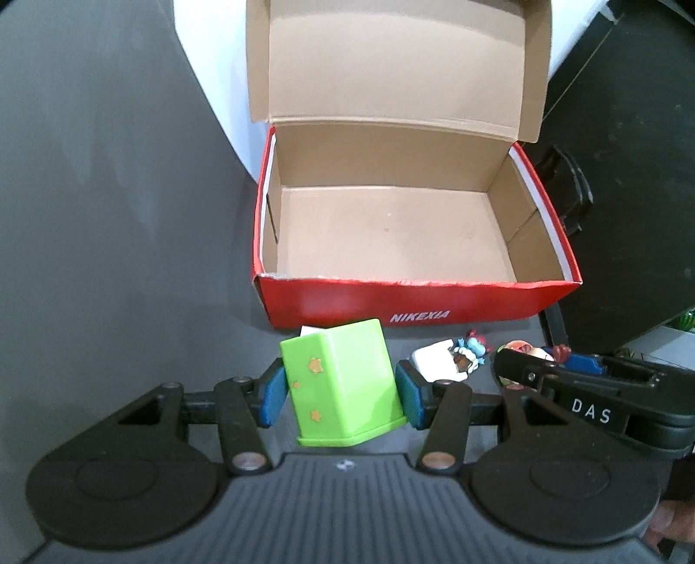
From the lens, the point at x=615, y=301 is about 27 centimetres away.
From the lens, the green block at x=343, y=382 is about 13 centimetres away.
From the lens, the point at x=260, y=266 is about 26 centimetres away.
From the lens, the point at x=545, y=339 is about 36 centimetres away.
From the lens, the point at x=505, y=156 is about 36 centimetres away.
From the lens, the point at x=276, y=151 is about 38 centimetres away.
